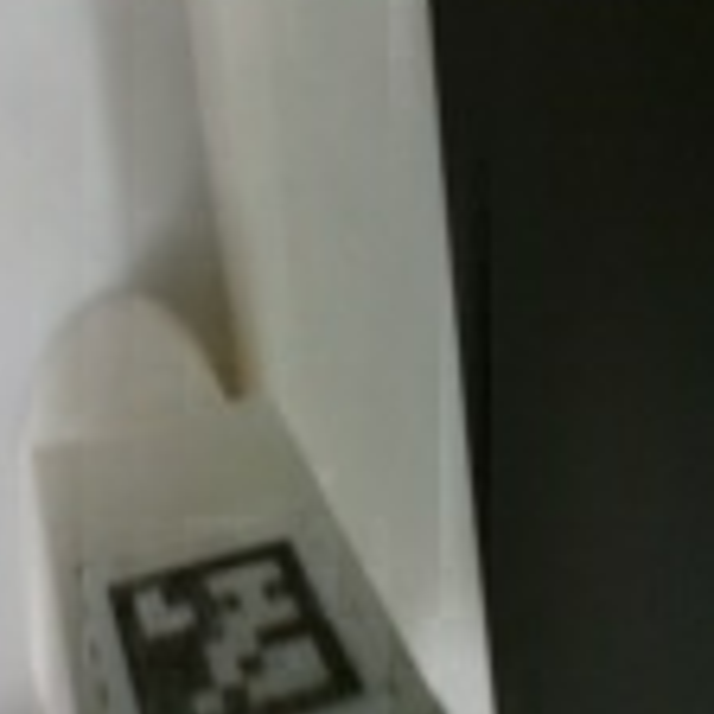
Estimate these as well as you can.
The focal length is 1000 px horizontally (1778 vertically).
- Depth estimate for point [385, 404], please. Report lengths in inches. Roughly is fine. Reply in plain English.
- In this image, the depth of point [385, 404] is roughly 6 inches.
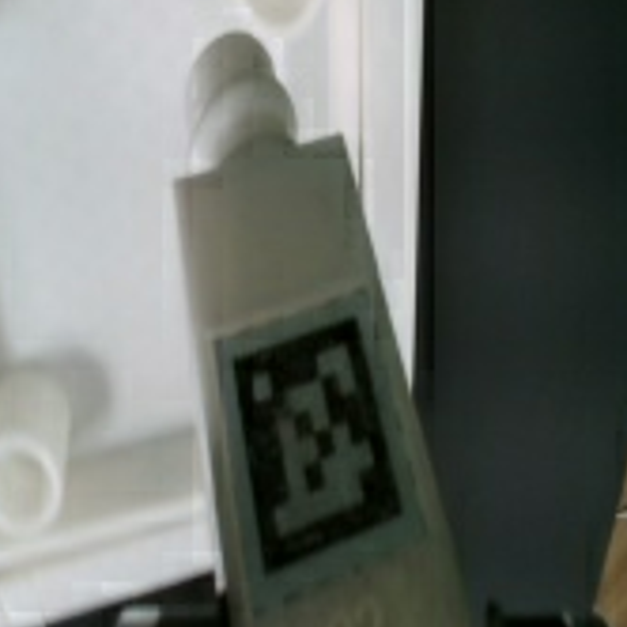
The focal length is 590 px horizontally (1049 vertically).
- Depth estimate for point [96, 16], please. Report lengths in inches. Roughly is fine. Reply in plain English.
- In this image, the depth of point [96, 16] is roughly 8 inches.
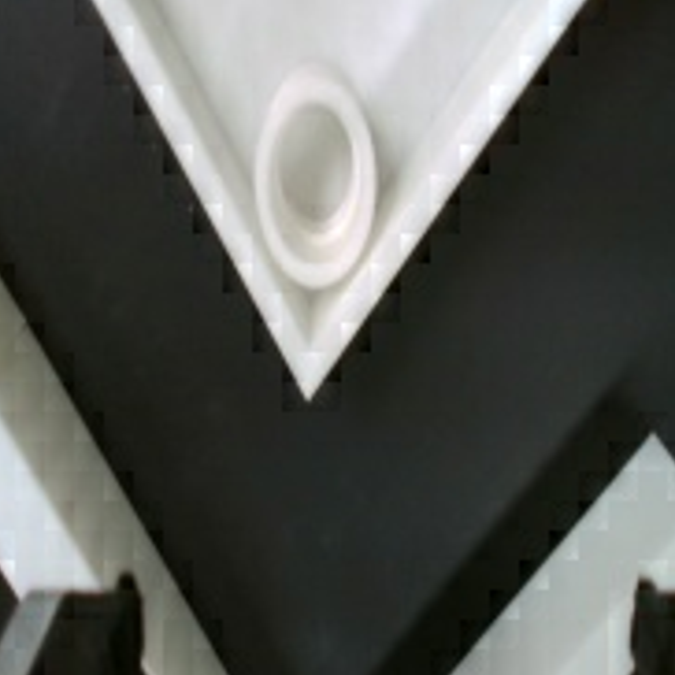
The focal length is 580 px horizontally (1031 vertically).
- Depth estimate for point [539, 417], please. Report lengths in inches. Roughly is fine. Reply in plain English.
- In this image, the depth of point [539, 417] is roughly 8 inches.
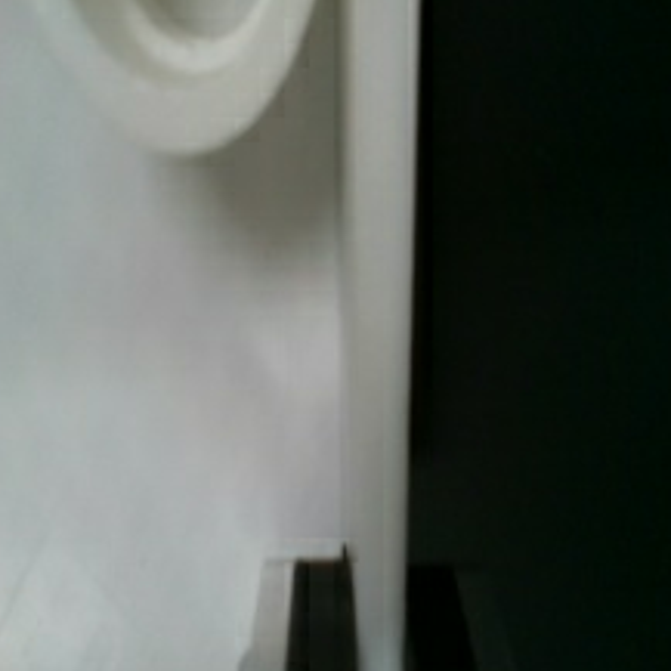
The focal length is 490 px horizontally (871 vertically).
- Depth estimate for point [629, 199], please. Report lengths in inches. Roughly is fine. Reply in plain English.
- In this image, the depth of point [629, 199] is roughly 5 inches.
